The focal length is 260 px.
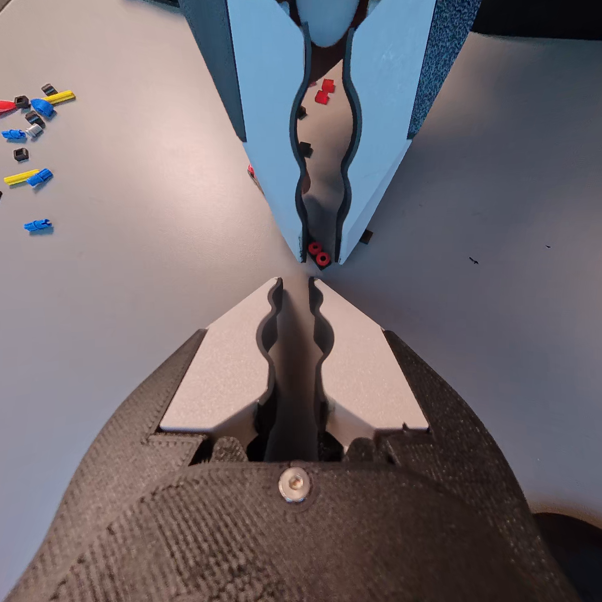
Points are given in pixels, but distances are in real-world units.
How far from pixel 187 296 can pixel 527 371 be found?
192 mm

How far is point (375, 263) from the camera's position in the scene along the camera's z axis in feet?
0.53

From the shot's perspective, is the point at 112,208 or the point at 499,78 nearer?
the point at 112,208

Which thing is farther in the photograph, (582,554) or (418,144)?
(418,144)

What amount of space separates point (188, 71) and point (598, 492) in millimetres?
369

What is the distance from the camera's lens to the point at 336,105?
19.9cm

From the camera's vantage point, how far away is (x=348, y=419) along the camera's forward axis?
0.07 metres

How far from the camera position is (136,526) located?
1.70 inches

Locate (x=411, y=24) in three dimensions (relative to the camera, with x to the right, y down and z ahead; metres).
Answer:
(0.035, -0.089, 0.087)

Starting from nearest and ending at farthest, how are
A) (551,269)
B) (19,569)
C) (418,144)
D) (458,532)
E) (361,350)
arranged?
(458,532)
(361,350)
(19,569)
(551,269)
(418,144)

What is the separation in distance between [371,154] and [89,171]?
19.8 centimetres

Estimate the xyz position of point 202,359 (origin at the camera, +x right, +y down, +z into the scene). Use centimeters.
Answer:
(-3.1, 1.9, 8.2)

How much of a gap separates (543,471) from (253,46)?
0.711 ft

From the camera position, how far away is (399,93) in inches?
3.82

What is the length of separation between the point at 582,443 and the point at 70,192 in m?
0.33

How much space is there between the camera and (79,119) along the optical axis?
0.20m

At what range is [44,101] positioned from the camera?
0.20 m

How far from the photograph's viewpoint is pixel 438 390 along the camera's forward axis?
2.91 inches

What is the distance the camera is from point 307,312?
5.98 inches

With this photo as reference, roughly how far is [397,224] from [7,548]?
263 millimetres

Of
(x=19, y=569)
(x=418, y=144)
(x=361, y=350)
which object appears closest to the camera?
(x=361, y=350)

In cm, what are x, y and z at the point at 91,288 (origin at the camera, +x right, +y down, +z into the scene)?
(-12.9, -0.7, 15.9)

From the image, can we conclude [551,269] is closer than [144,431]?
No
